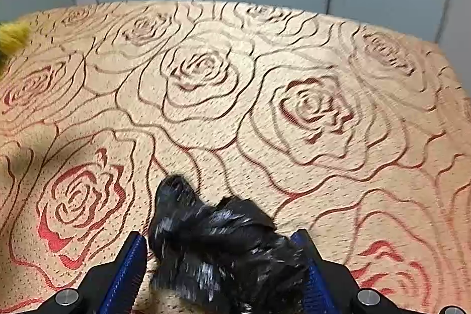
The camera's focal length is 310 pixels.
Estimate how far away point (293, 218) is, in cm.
15.6
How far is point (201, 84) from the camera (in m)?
0.237
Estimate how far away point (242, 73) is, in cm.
24.6
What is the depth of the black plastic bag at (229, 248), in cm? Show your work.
Real span ~ 4.8 cm
Edges: (191, 302), (259, 208)
Apparent span = sqrt((259 - 191)**2 + (302 - 208)**2) = 116 px
Distance = focal length * real span / apparent span = 310 * 4.8 / 116 = 12.8 cm
